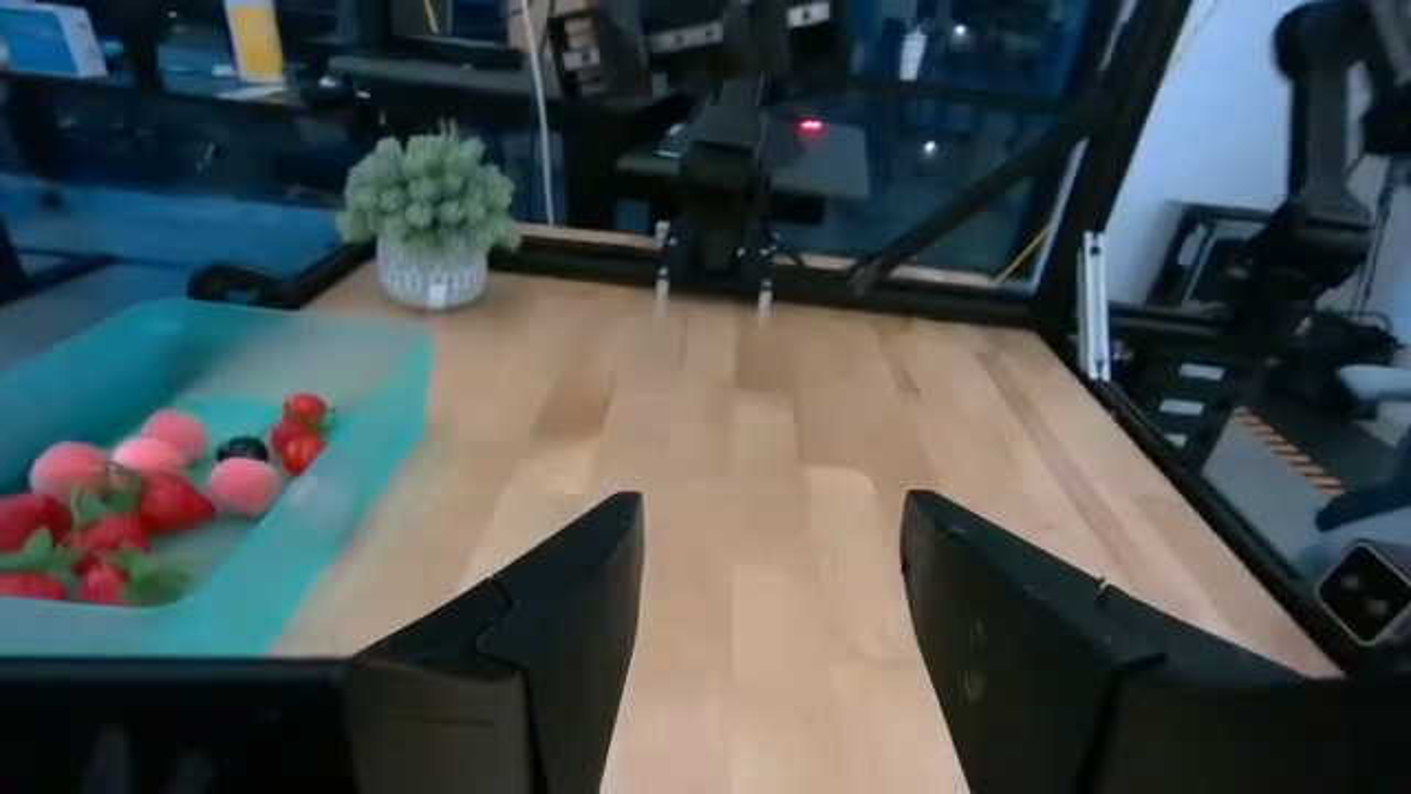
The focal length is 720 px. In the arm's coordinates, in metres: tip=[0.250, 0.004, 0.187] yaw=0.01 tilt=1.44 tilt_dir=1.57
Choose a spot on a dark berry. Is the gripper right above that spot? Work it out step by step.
Dark berry: at (243, 448)
Spot straight below the gripper: below the image
Gap right in the image ≈ -0.261 m
Gap up in the image ≈ 0.259 m
Image right, in the arm's axes = (cos(yaw), sin(yaw)) = (cos(0.01), sin(0.01)) = (1.000, 0.010)
Image up, in the arm's axes = (-sin(yaw), cos(yaw)) = (-0.010, 1.000)
Move = gap right × image right + gap up × image up = -0.261 × (1.000, 0.010) + 0.259 × (-0.010, 1.000) = (-0.264, 0.256) m
Target = tip + move = (0.250, 0.004) + (-0.264, 0.256) = (-0.014, 0.260) m
Length of the move = √((-0.264)² + 0.256²) = 0.368 m
Lined up (within 0.02 m)? 0.368 ≥ 0.02, so no
